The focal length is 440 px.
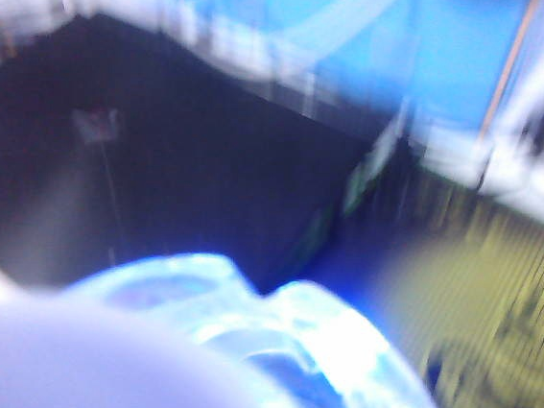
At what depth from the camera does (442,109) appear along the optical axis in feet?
1.118

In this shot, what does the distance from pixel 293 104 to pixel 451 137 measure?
5.08 inches

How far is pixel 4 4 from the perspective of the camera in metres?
0.567

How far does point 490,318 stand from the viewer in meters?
0.263

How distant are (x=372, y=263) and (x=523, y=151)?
0.158 m

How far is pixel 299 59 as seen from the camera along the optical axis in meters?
0.399

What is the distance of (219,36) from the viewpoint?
0.437 meters

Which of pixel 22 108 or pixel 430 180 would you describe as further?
pixel 22 108

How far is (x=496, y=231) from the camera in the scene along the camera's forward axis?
29.9 cm

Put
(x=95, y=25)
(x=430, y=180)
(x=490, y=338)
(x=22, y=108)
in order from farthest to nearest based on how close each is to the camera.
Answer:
(x=95, y=25) → (x=22, y=108) → (x=430, y=180) → (x=490, y=338)

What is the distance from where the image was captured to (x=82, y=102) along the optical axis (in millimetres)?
369

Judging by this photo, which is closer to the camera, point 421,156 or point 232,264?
point 232,264

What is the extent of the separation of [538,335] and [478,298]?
1.50 inches

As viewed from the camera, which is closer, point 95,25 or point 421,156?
point 421,156

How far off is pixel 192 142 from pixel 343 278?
15.1 centimetres

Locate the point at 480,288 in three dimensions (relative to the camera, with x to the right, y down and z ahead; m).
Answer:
(0.133, 0.054, 0.275)

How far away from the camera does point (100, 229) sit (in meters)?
0.293

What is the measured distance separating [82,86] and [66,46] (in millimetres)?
68

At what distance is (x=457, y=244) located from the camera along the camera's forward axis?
0.296 meters

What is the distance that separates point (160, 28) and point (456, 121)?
0.286 meters

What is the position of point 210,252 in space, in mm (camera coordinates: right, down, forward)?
(-39, 31, 276)

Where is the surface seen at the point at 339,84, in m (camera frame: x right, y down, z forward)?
(0.058, -0.103, 0.377)

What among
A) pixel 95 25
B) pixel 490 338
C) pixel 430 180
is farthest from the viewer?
pixel 95 25
